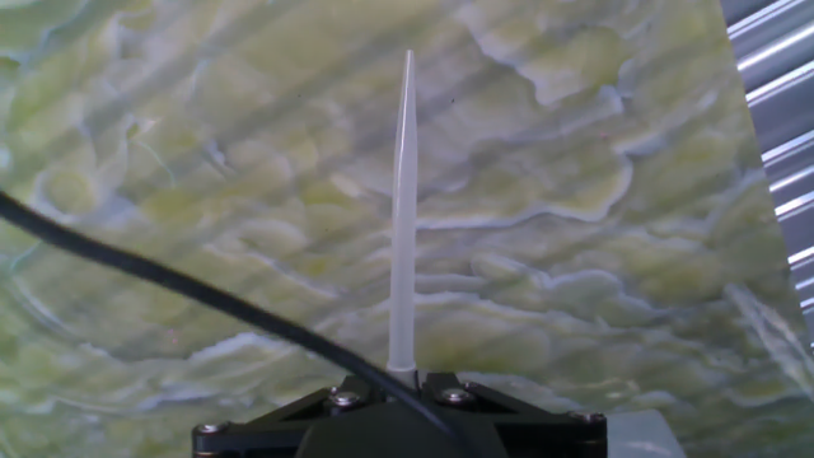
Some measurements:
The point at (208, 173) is 0 mm above the table.
